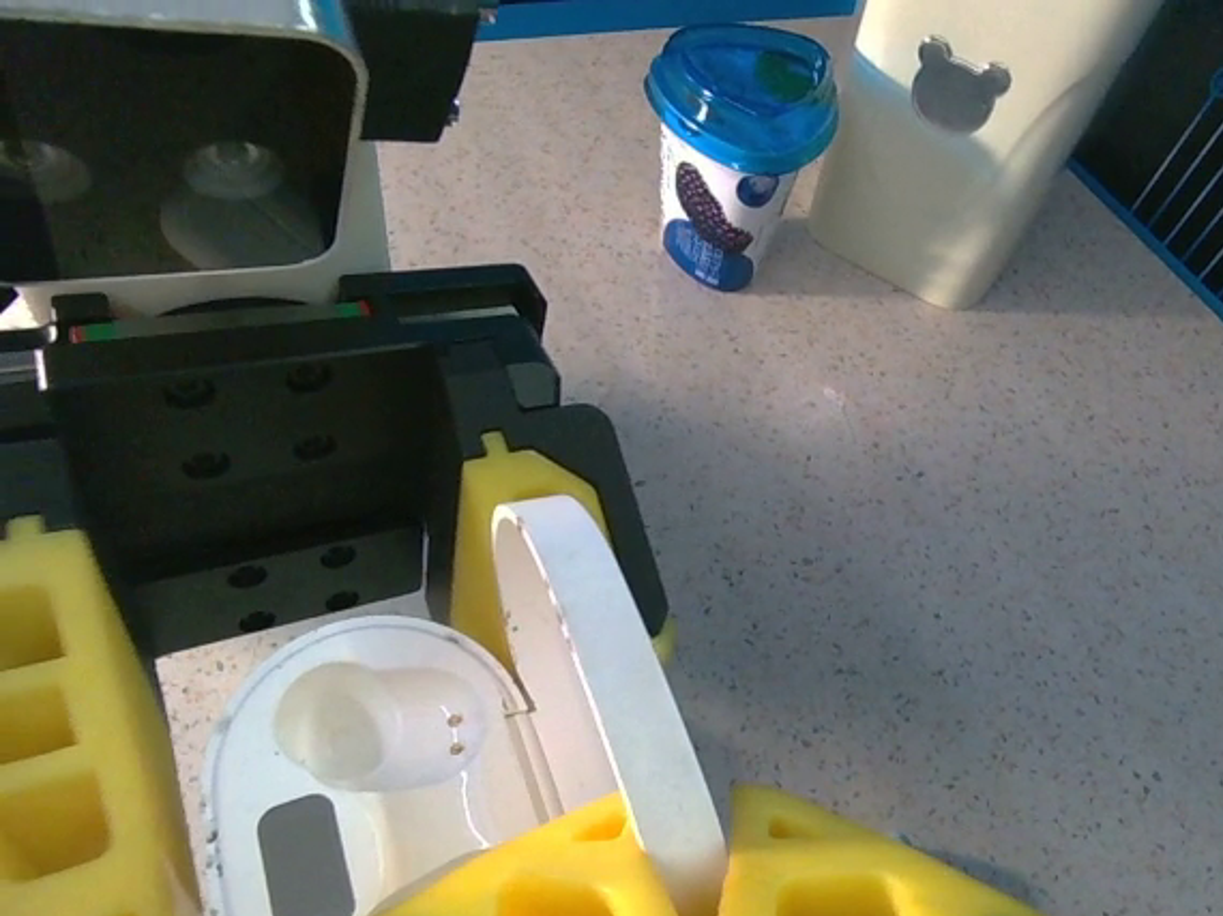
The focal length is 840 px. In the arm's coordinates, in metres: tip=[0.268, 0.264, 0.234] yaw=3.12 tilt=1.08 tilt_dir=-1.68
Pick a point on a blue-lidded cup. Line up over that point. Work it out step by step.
Blue-lidded cup: pixel (741, 95)
Where the gripper would land: (702, 835)
Error right in the image ≈ 0.043 m
Error up in the image ≈ 0.383 m
Image right, in the arm's axes = (cos(yaw), sin(yaw)) = (cos(3.12), sin(3.12)) = (-1.000, 0.022)
Image up, in the arm's axes = (-sin(yaw), cos(yaw)) = (-0.022, -1.000)
Move = error right × image right + error up × image up = 0.043 × (-1.000, 0.022) + 0.383 × (-0.022, -1.000) = (-0.051, -0.382) m
New position = tip + move = (0.268, 0.264) + (-0.051, -0.382) = (0.217, -0.118) m
Length of the move = √((-0.051)² + (-0.382)²) = 0.385 m
Lined up to begin with (within 0.02 m)? 0.385 ≥ 0.02, so no
